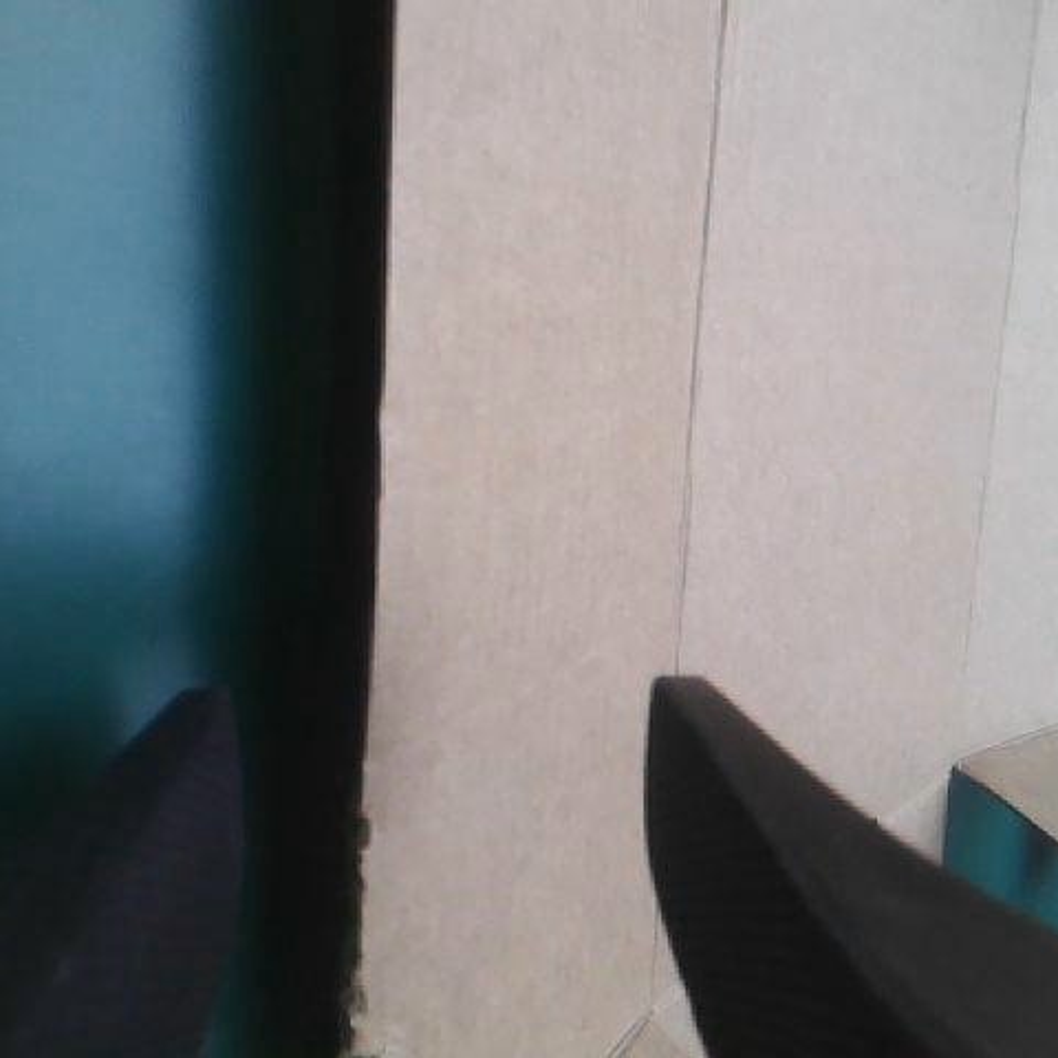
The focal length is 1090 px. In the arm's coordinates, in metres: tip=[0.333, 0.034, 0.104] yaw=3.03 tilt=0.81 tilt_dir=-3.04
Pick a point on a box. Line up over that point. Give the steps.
Box: at (618, 441)
Going straight down, the gripper lands at: (260, 683)
Error right in the image ≈ 0.078 m
Error up in the image ≈ 0.021 m
Image right, in the arm's axes = (cos(yaw), sin(yaw)) = (cos(3.03), sin(3.03)) = (-0.994, 0.111)
Image up, in the arm's axes = (-sin(yaw), cos(yaw)) = (-0.111, -0.994)
Move = error right × image right + error up × image up = 0.078 × (-0.994, 0.111) + 0.021 × (-0.111, -0.994) = (-0.080, -0.012) m
Target = tip + move = (0.333, 0.034) + (-0.080, -0.012) = (0.253, 0.022) m
Distance to move = √((-0.080)² + (-0.012)²) = 0.081 m
Lined up before moving (within 0.02 m)? 0.081 ≥ 0.02, so no
